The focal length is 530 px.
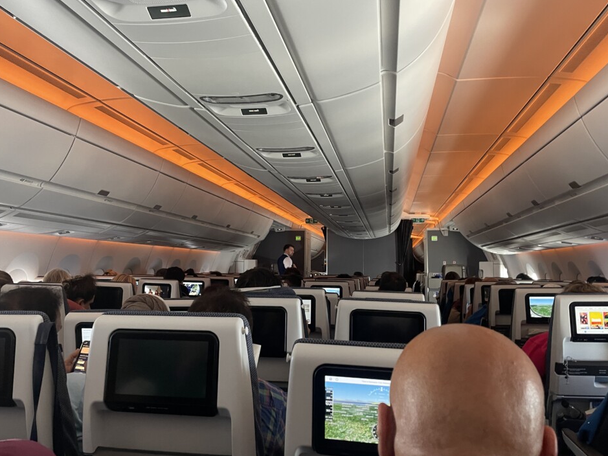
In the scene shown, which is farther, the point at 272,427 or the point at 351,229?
the point at 351,229

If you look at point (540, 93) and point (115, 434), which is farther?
point (540, 93)

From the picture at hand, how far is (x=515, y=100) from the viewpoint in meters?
8.08

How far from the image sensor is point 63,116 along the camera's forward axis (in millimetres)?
7211

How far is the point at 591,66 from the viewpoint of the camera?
677 centimetres

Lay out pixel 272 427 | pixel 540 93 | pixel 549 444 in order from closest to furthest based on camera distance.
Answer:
pixel 549 444 < pixel 272 427 < pixel 540 93

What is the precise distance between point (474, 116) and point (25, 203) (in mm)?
7364

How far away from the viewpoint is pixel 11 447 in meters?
0.99

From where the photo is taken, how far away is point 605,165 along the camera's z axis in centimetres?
672

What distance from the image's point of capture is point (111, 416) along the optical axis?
2.26 metres

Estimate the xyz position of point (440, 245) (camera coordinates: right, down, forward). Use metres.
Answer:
(5.29, 0.69, 20.46)

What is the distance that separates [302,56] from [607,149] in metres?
4.43

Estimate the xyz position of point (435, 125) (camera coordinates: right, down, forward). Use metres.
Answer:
(2.37, -1.84, 9.51)

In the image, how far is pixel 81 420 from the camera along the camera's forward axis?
278cm

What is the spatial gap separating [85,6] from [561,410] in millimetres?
4235

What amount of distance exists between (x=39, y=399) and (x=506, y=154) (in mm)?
11355

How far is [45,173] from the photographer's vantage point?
7635 millimetres

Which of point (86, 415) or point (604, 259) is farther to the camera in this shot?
point (604, 259)

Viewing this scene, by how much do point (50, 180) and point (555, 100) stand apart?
777 centimetres

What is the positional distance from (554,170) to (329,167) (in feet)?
11.6

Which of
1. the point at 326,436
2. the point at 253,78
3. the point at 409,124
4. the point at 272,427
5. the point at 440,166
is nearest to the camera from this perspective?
the point at 326,436

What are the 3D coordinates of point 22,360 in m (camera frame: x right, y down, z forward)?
(-1.20, 0.56, 2.25)

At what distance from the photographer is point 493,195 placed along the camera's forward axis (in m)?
12.6
